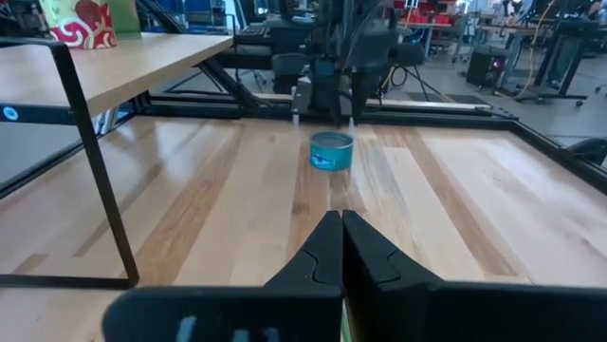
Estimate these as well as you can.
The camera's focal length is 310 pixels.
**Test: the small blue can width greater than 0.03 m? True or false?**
true

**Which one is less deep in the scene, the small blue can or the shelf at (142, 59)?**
The shelf is closer.

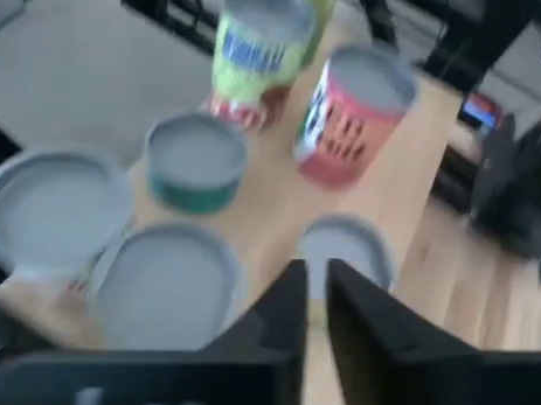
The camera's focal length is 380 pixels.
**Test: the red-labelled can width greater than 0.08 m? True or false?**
false

